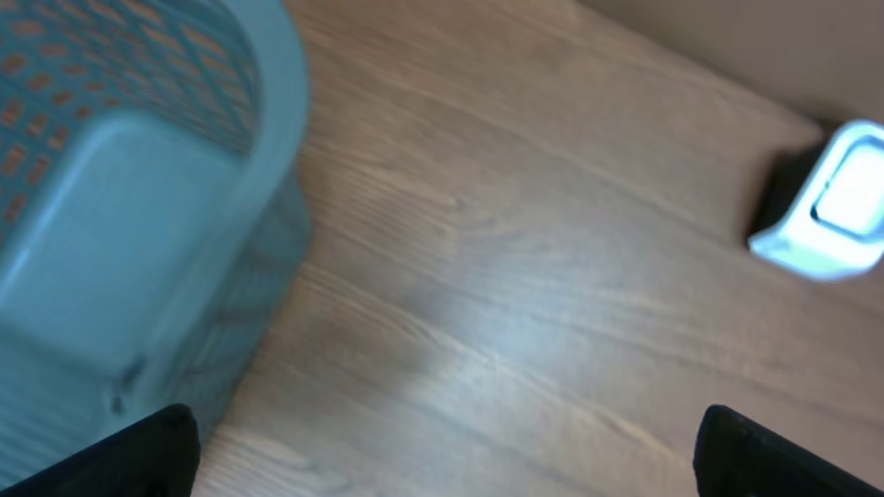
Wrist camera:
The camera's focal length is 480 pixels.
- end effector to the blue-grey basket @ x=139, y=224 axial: 33.6 cm
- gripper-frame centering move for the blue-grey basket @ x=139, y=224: 27.7 cm left and 8.6 cm down
